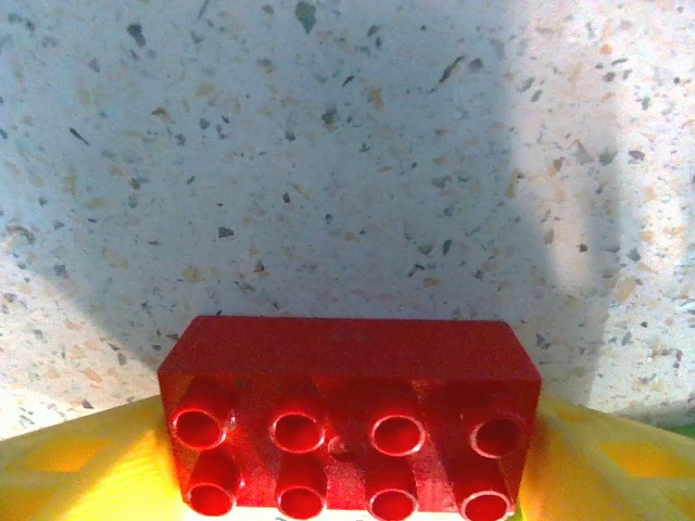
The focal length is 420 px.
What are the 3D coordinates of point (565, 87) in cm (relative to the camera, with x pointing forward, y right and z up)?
(6.9, 3.6, 2.9)

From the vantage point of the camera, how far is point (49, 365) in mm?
92

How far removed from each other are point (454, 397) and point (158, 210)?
0.063 m

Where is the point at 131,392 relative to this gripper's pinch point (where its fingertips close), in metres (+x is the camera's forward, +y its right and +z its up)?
(0.001, -0.050, 0.004)

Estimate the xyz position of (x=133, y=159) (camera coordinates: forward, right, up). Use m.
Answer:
(0.075, -0.038, 0.018)

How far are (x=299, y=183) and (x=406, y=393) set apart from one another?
0.134 feet

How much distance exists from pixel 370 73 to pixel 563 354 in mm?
68

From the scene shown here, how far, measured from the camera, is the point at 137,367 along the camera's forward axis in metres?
0.092

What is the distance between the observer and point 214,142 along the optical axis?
2.91 inches

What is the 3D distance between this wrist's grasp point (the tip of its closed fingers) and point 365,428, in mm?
20

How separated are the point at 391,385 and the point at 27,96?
79mm

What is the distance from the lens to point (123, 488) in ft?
0.205

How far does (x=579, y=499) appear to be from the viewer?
6.2cm

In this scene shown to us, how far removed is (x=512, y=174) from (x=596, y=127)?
16 mm

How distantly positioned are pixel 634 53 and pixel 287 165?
0.196 feet

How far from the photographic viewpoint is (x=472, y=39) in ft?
0.220

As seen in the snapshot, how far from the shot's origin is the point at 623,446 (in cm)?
6.8

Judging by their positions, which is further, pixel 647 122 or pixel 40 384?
pixel 40 384

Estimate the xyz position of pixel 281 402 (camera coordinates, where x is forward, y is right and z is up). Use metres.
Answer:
(0.070, -0.011, -0.024)

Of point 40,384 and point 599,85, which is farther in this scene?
point 40,384

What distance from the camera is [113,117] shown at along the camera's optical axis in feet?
0.239

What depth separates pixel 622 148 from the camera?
72mm

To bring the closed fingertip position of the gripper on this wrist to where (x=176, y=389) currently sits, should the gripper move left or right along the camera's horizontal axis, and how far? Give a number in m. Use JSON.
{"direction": "left", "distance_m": 0.031}
